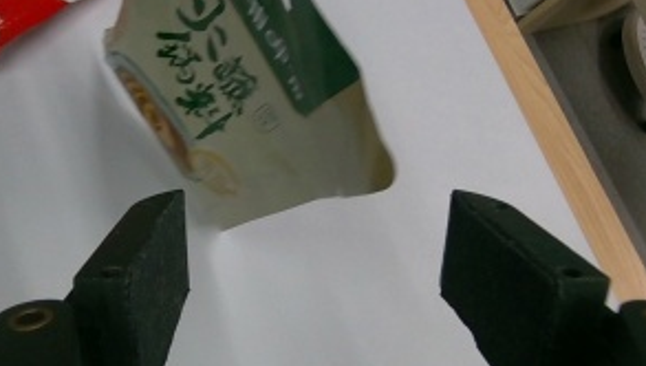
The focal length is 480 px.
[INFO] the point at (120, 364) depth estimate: 0.067 m.
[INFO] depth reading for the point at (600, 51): 1.733 m.
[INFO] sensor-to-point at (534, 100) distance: 0.481 m.
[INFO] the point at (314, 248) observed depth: 0.295 m.
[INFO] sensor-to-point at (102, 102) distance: 0.261 m.
